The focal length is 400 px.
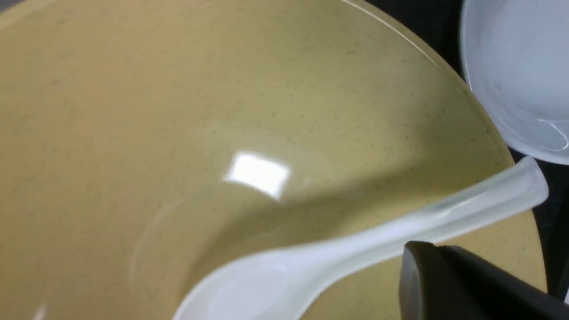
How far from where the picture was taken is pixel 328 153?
18.2cm

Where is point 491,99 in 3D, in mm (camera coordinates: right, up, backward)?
(106, 34, -208)

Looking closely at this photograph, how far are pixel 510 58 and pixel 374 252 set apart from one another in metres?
0.143

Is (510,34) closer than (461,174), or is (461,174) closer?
(461,174)

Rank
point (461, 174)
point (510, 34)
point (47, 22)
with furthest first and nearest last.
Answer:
point (510, 34), point (461, 174), point (47, 22)

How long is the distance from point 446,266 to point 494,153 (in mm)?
70

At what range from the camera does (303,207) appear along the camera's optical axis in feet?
0.627

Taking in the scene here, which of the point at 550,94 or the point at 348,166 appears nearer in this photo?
the point at 348,166

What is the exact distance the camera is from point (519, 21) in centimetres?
22.3

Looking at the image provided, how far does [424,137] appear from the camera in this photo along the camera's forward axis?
0.161 meters

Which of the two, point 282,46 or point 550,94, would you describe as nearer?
point 282,46

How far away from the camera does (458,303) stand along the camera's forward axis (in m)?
0.083

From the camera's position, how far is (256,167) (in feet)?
0.621

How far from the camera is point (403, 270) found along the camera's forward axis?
11.6 cm

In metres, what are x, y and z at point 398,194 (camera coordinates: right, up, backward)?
(0.048, -0.013, -0.173)

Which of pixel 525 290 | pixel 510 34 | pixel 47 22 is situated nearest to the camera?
pixel 525 290

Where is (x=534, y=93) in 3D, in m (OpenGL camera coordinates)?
(0.137, 0.039, -0.222)

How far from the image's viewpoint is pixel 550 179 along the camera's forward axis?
0.225m

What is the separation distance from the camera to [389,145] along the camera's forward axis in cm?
16.9

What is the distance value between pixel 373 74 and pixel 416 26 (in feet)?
0.266

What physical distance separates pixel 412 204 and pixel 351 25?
7.8 cm

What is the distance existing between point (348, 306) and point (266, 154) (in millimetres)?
81

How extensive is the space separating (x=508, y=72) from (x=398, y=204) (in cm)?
11.1
